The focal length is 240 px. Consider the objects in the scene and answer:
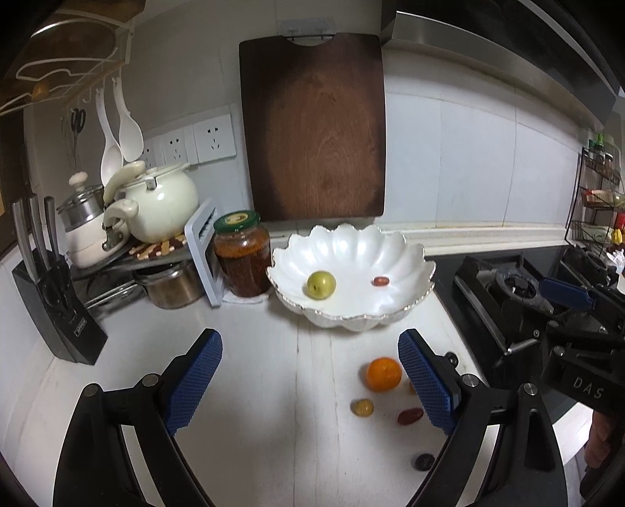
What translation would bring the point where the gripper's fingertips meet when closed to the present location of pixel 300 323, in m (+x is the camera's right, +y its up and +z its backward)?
(-0.014, -0.060, -0.251)

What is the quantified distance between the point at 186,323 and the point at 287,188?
32.2cm

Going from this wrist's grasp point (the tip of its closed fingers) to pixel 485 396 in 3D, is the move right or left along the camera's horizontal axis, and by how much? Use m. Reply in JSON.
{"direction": "right", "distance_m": 0.060}

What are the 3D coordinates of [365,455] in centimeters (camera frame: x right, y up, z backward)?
(6.0, -20.8, -19.6)

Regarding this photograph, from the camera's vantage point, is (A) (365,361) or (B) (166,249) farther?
(B) (166,249)

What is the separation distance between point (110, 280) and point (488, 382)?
0.749 meters

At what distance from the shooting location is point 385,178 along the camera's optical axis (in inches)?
18.74

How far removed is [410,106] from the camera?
384 millimetres

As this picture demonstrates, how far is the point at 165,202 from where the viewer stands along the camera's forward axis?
346 millimetres

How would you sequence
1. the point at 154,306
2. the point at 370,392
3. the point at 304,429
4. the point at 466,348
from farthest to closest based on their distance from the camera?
1. the point at 154,306
2. the point at 466,348
3. the point at 370,392
4. the point at 304,429

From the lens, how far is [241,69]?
1.055ft

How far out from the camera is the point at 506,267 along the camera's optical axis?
36.7 centimetres

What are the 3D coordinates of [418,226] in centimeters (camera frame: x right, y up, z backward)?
(26.5, 9.4, -53.9)

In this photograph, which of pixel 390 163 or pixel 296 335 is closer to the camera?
pixel 296 335

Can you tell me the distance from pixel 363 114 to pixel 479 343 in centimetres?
44.3

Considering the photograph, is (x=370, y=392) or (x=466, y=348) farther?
(x=466, y=348)

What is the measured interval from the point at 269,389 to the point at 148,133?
1.840ft

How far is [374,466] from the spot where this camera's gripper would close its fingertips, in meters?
0.201

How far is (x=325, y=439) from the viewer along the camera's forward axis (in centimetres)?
21.9

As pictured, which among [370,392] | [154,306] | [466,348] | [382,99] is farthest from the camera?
[154,306]

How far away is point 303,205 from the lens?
0.475 m

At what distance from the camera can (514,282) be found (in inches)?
12.98

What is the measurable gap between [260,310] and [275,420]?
0.681 ft

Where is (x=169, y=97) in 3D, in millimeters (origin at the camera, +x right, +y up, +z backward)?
(-298, 356, -350)

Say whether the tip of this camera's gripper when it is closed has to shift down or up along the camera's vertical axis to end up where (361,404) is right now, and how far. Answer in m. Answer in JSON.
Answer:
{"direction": "down", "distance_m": 0.125}

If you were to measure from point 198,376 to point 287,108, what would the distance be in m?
0.439

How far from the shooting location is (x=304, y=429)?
0.232m
